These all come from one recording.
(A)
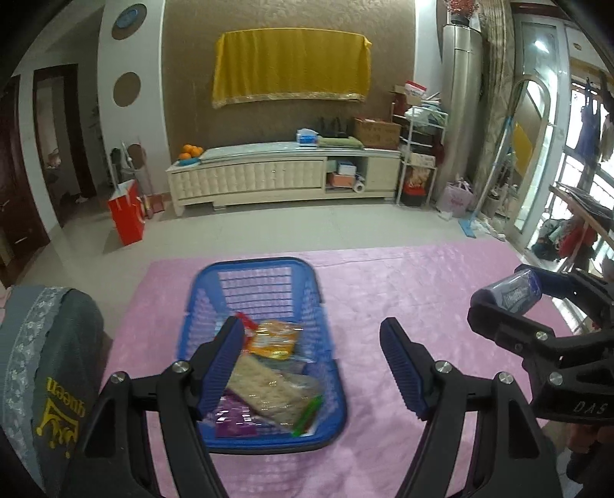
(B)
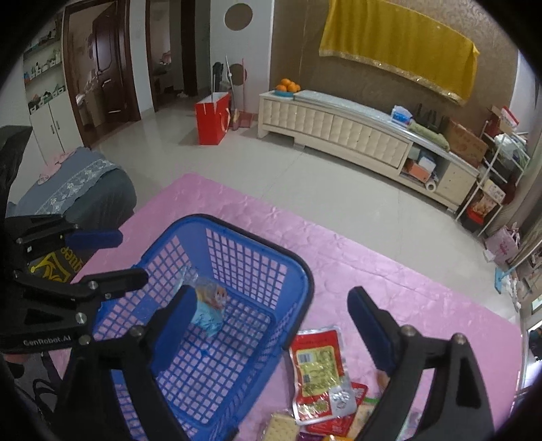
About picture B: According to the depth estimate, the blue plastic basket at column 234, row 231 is 0.7ft from the camera.
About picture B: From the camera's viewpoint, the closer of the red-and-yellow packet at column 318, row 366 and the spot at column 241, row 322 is the red-and-yellow packet at column 318, row 366.
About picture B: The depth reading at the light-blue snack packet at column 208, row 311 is 0.8ft.
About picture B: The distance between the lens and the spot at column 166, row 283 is 0.8ft.
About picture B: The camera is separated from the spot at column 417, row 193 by 4.0ft.
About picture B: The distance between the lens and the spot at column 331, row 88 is 4.2ft.
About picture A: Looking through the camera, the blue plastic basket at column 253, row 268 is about 1.1ft away.
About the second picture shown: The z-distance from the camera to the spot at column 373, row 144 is 3.8ft.
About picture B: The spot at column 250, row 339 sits 0.8ft from the camera.
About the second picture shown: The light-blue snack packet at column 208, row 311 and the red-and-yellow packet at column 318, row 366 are 0.5ft apart.
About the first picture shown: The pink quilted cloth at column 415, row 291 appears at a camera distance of 1.5ft.
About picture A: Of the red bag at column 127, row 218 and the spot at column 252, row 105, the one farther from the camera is the spot at column 252, row 105.
